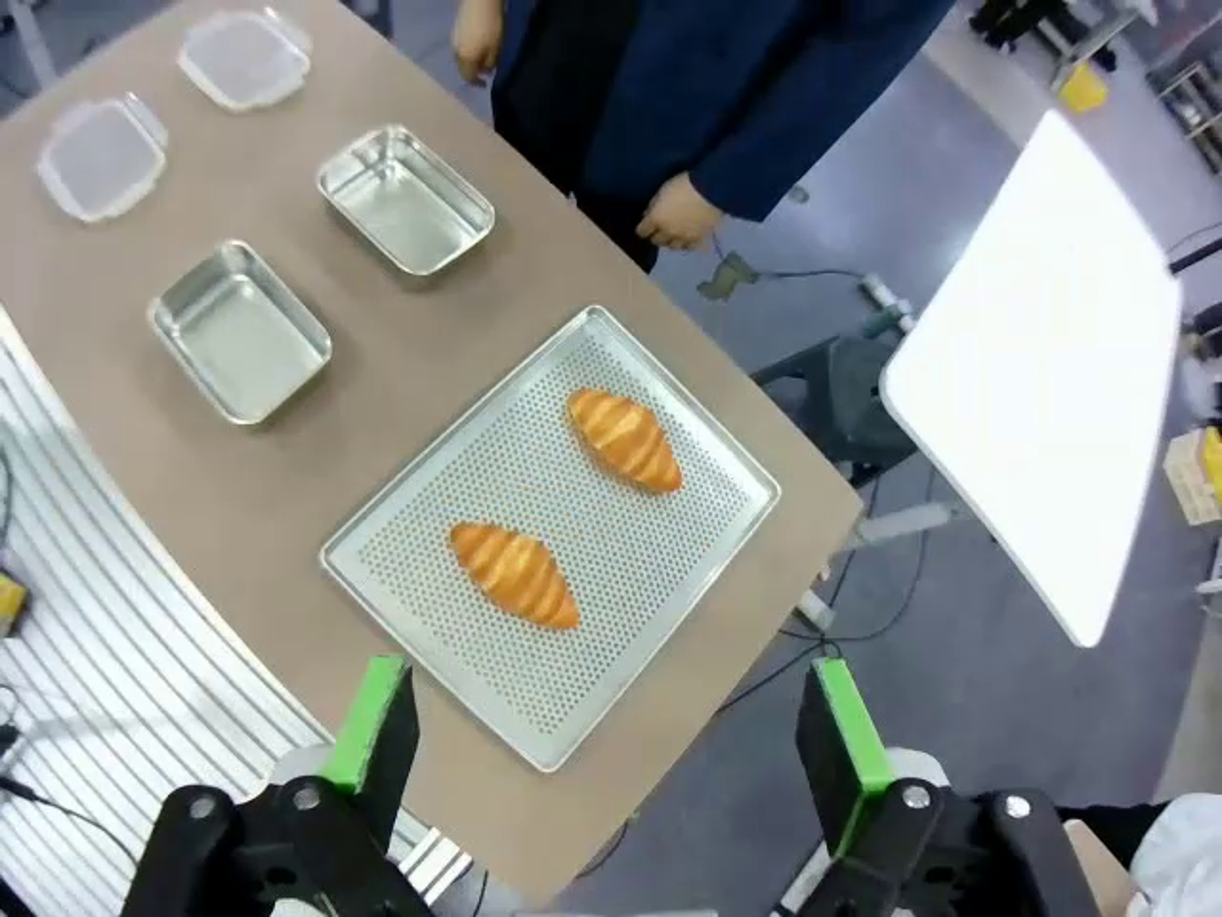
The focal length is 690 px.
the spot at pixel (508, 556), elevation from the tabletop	4.7 cm.
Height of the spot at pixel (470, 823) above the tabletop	0.0 cm.
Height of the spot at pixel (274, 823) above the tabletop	57.0 cm.
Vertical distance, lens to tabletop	67.2 cm.
